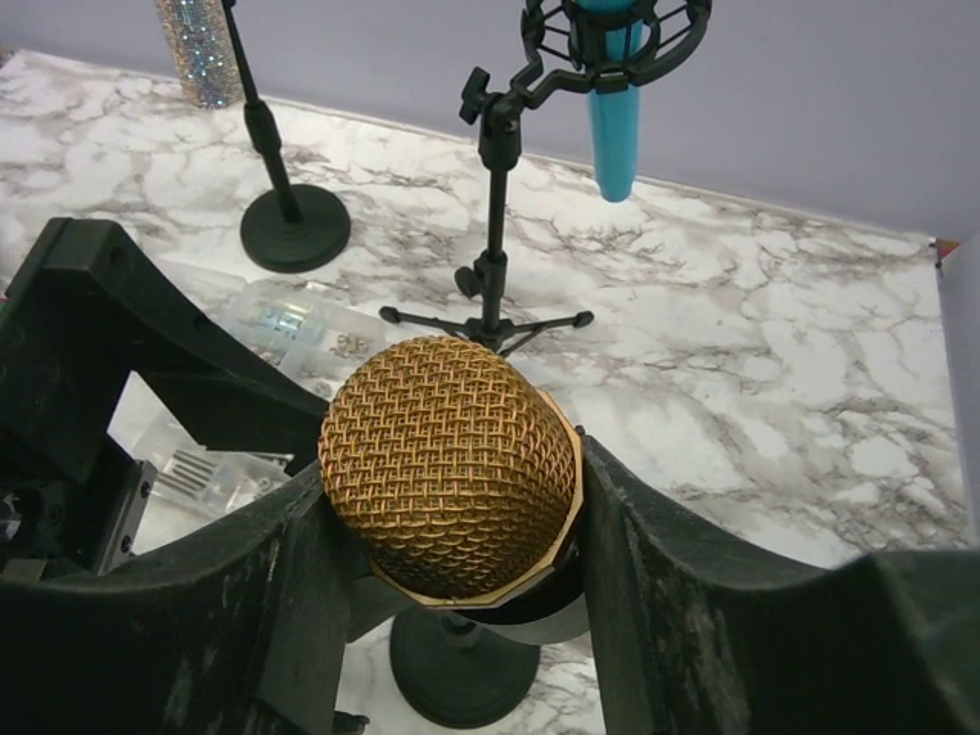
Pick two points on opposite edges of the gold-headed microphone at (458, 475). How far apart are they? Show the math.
Actual span: about 5.6 cm
Edges: (379, 354), (531, 586)
Apparent span = sqrt((531 - 379)^2 + (586 - 354)^2) = 277 px
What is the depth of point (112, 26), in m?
0.693
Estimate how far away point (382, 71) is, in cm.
66.3
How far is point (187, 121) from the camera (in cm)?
69.0
